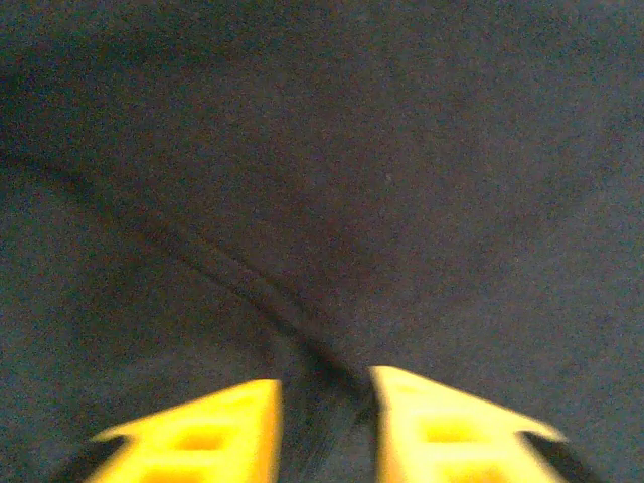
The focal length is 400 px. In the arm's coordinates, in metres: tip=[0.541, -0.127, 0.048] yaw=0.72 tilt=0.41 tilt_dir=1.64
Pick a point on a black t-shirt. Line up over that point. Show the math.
Black t-shirt: at (332, 181)
Where the gripper would land: (299, 344)
Gap right in the image: about 0.011 m
Gap up in the image: about 0.049 m
Image right, in the arm's axes = (cos(yaw), sin(yaw)) = (cos(0.72), sin(0.72)) = (0.752, 0.659)
Image up, in the arm's axes = (-sin(yaw), cos(yaw)) = (-0.659, 0.752)
Move = gap right * image right + gap up * image up = 0.011 * (0.752, 0.659) + 0.049 * (-0.659, 0.752) = (-0.024, 0.044) m
Goal = tip + move = (0.541, -0.127) + (-0.024, 0.044) = (0.517, -0.083) m
Distance to move = sqrt((-0.024)^2 + 0.044^2) = 0.050 m
Lined up already (within 0.02 m)? 0.050 >= 0.02, so no
